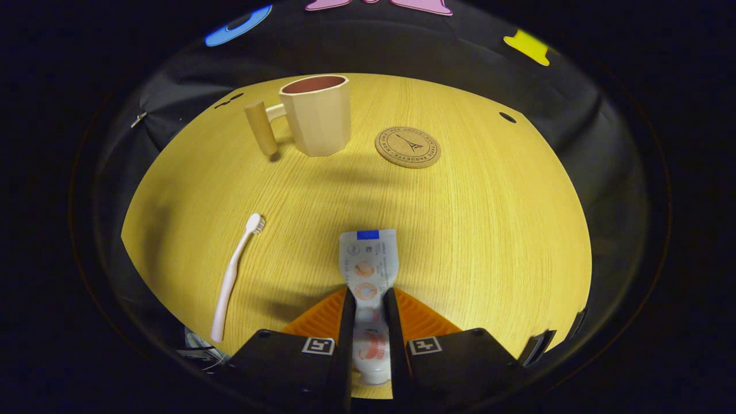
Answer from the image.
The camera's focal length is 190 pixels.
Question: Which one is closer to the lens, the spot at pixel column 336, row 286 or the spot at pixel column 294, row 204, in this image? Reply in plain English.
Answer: The spot at pixel column 336, row 286, it seems.

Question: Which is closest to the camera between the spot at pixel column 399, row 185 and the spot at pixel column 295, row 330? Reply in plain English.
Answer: The spot at pixel column 295, row 330 is closest.

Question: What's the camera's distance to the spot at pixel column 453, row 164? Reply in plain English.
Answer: Depth: 22.5cm.

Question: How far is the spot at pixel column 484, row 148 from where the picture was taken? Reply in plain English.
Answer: Looks like 24.8cm.

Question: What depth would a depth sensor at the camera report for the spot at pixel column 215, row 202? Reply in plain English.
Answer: The spot at pixel column 215, row 202 sits about 19.5cm away.

